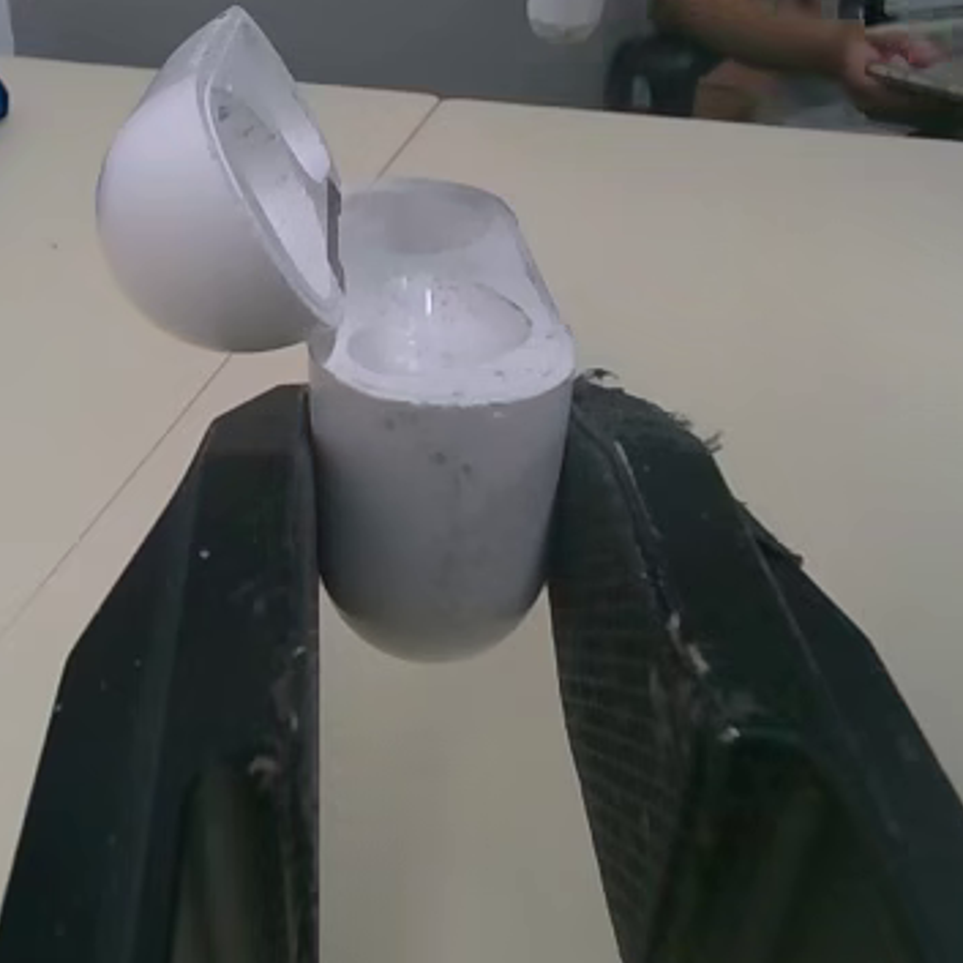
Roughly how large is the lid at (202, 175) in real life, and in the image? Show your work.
Physical size ≈ 2.2 cm
Edge pixels: (154, 79), (287, 345)
Size in pixels = sqrt((287 - 154)^2 + (345 - 79)^2) = 297 px
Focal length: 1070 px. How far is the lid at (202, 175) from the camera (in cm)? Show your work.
Distance = focal length * physical size / size in pixels = 1070 * 2.2 / 297 = 7.9 cm
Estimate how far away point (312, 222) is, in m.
0.085
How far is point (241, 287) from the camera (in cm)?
7.7
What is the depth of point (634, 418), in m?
0.081
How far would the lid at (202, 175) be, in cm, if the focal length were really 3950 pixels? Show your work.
Distance = focal length * physical size / size in pixels = 3950 * 2.2 / 297 = 29.3 cm
